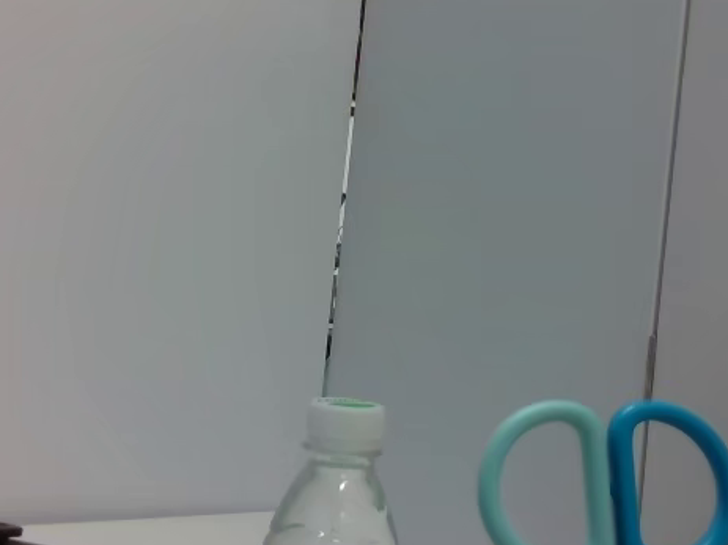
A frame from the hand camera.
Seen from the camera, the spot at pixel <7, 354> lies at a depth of 78.7 centimeters.
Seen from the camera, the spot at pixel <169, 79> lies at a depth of 83.3 centimeters.
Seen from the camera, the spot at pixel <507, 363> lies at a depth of 70.3 centimeters.
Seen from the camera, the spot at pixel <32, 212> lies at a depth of 78.7 centimeters.
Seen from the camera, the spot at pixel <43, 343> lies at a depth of 80.0 centimeters.
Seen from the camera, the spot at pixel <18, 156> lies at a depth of 77.8 centimeters.
